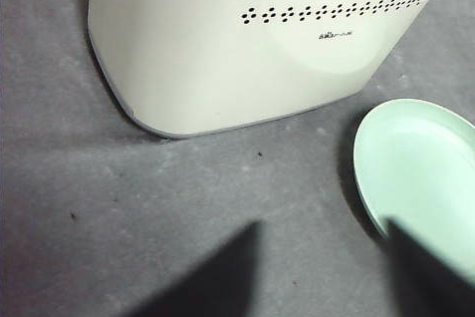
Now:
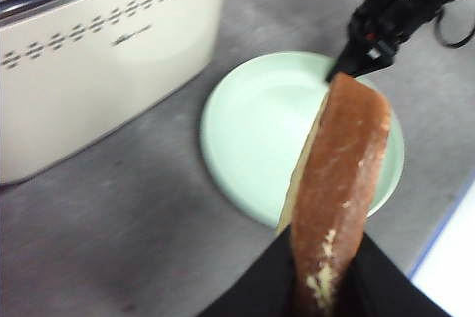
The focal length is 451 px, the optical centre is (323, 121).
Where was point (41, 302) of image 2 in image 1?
[161, 260]
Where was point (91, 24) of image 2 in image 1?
[318, 10]
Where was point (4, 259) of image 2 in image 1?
[140, 205]
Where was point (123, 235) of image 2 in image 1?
[249, 223]
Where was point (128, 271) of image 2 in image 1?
hidden
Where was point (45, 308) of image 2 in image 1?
[163, 267]
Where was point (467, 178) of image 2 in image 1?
out of view
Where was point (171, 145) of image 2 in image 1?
[308, 154]
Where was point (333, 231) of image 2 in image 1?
moved
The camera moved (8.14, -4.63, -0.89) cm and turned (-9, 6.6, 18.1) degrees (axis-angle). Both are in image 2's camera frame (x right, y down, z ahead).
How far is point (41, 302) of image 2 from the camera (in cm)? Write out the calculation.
Match in image 1: (161, 260)
Lens distortion: small
With the camera's turn undone = (161, 260) rotated by (9, -6.6, -18.1) degrees = (150, 241)
Disparity in x = 150 - 41 = 109 px
Pixels from centre = 150 - 323 = -173 px
Depth = (focal length * move right - pixels from centre * move ahead) / disparity = (451 * 8.14 - (-173) * (-0.89)) / 109 = (3671.14 - 153.97) / 109 = 3517.17 / 109 = 32.3 cm
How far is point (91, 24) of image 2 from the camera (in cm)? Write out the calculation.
Match in image 1: (318, 10)
Lens distortion: small
With the camera's turn undone = (318, 10) rotated by (9, -6.6, -18.1) degrees = (217, -54)
Disparity in x = 217 - 91 = 126 px
Pixels from centre = 217 - 323 = -106 px
Depth = (focal length * move right - pixels from centre * move ahead) / disparity = (451 * 8.14 - (-106) * (-0.89)) / 126 = (3671.14 - 94.34) / 126 = 3576.8 / 126 = 28.4 cm
